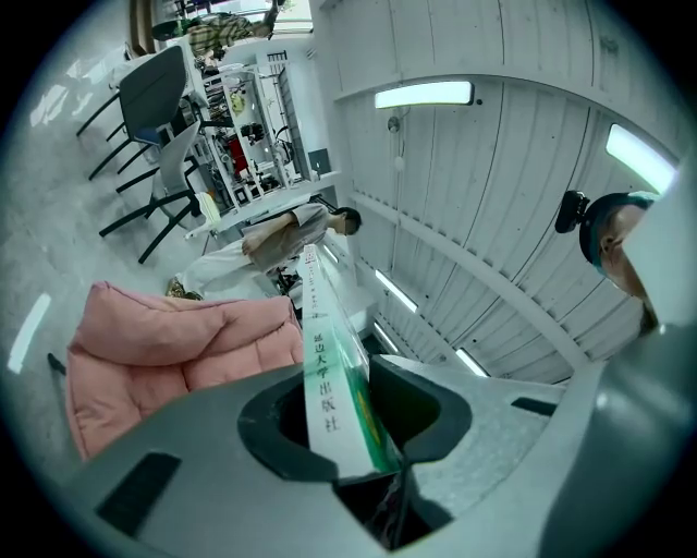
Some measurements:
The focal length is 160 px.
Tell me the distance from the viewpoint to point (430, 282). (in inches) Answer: 104.4 in from the camera.
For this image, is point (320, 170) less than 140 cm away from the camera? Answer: No.
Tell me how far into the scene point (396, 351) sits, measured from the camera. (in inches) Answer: Around 175.8 in.
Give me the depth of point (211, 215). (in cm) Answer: Estimated at 135.5 cm.
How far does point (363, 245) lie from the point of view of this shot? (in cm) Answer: That's 424.6 cm.
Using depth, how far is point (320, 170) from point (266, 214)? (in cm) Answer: That's roughly 187.5 cm.
